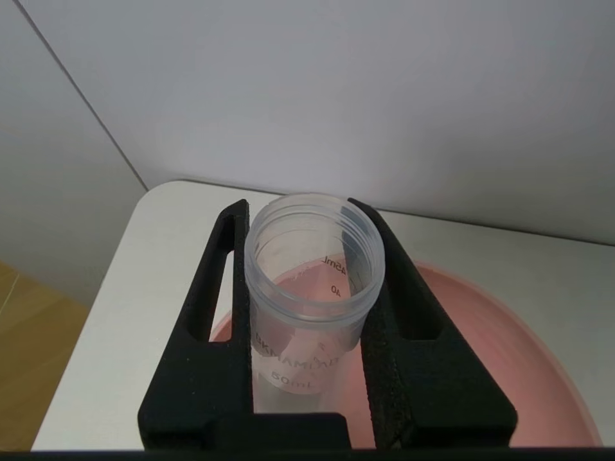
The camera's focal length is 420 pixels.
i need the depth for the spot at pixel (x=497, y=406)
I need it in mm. From the lens, the spot at pixel (x=497, y=406) is about 69 millimeters away.
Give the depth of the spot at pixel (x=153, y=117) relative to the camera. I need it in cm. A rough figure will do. Measured from the camera, the spot at pixel (x=153, y=117) is 23 centimeters away.
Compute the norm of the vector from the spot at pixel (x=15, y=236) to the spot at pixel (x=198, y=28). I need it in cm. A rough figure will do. distance from the spot at pixel (x=15, y=236) to the spot at pixel (x=198, y=28) is roughly 50 centimeters
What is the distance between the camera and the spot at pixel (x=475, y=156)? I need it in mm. Along the camera's viewing axis, the spot at pixel (x=475, y=156) is 213 millimeters out.
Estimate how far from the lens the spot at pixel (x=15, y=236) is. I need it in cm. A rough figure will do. In camera coordinates, the spot at pixel (x=15, y=236) has a depth of 51 centimeters.
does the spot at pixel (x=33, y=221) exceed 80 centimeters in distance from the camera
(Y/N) N
